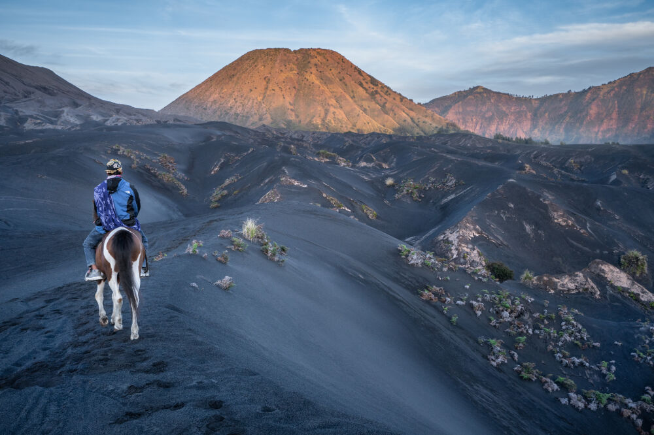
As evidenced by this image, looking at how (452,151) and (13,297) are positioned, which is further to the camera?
(452,151)

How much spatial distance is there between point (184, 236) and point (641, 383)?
46.3ft

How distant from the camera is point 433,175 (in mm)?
34906

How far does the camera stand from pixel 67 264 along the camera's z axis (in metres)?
9.46

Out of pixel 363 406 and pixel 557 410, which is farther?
pixel 557 410

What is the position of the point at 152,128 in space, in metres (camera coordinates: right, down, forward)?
(-27.71, -14.20, 51.81)

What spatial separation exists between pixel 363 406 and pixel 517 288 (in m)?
12.2

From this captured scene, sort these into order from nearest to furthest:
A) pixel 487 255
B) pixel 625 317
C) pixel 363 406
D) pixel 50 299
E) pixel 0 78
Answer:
pixel 363 406 < pixel 50 299 < pixel 625 317 < pixel 487 255 < pixel 0 78

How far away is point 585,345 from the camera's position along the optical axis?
1037cm

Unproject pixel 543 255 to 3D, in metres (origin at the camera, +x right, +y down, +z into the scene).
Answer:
(12.68, 2.24, 19.06)

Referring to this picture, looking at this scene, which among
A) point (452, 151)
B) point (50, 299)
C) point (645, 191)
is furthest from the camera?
point (452, 151)

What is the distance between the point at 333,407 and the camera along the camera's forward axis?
392 cm

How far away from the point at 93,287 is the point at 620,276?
20590 millimetres

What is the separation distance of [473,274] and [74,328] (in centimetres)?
1306

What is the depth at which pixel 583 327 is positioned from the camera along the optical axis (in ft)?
36.3

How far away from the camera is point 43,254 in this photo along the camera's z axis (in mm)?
10516

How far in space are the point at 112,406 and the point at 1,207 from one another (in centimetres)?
1561

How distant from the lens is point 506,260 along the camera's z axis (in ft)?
59.4

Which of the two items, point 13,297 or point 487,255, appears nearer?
point 13,297

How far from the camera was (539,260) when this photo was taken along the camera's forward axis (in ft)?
61.4

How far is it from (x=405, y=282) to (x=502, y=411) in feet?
16.4

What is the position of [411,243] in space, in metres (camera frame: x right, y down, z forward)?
(5.58, 1.72, 21.64)

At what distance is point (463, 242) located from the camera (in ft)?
60.3
